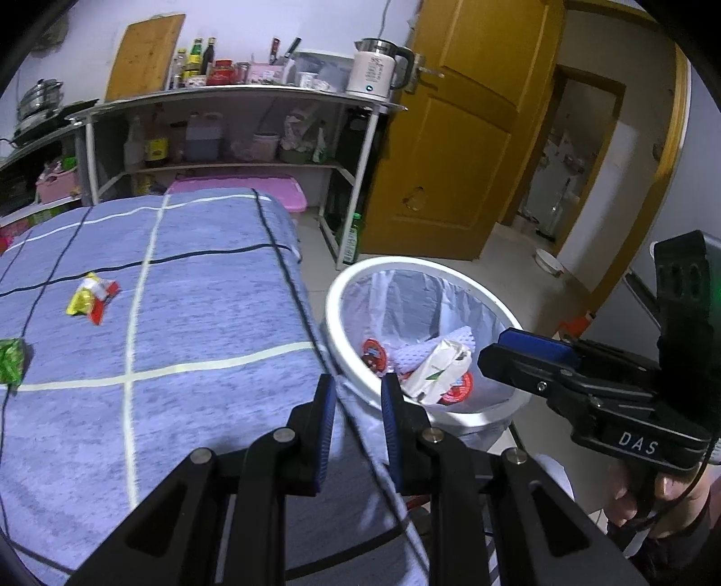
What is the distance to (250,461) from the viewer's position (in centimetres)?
6.5

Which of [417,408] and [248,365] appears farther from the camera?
[248,365]

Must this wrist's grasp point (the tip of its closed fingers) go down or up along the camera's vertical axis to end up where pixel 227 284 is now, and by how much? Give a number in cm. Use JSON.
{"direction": "up", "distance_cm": 5.9}

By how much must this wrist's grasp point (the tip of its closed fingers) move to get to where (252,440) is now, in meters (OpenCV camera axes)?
(-0.067, 0.049, 0.024)

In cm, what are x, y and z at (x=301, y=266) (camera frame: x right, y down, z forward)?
(-24.1, -18.8, 118.4)

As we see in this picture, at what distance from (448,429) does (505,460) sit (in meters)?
0.145

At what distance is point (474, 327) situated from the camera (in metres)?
0.365

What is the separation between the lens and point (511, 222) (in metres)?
2.500

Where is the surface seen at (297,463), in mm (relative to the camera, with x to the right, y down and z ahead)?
(-17, 45, 71)

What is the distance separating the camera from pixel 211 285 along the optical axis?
0.245 metres

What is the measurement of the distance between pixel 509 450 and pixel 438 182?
4.316 ft

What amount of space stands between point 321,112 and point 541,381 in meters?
1.299

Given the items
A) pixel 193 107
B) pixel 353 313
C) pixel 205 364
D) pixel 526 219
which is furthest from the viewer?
pixel 526 219

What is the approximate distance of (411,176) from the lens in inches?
43.59

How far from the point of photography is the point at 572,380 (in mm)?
92

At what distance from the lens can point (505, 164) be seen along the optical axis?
1.165 metres

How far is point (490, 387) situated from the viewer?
0.990ft

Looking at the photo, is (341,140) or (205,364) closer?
(205,364)

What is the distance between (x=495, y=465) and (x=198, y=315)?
23.8cm

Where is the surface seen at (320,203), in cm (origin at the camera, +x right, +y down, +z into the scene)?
(-19.5, -56.8, 139.9)

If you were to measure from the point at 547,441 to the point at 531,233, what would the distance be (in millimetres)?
2669

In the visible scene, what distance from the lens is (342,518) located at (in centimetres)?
13.0

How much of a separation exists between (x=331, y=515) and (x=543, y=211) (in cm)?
356.2

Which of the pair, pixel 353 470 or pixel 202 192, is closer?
pixel 353 470

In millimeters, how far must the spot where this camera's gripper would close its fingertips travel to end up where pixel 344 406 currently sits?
72

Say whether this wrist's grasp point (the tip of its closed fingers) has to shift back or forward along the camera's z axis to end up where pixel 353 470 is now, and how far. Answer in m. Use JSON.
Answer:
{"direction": "forward", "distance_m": 0.025}

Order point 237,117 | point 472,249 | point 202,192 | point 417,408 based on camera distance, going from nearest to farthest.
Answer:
point 417,408
point 202,192
point 237,117
point 472,249
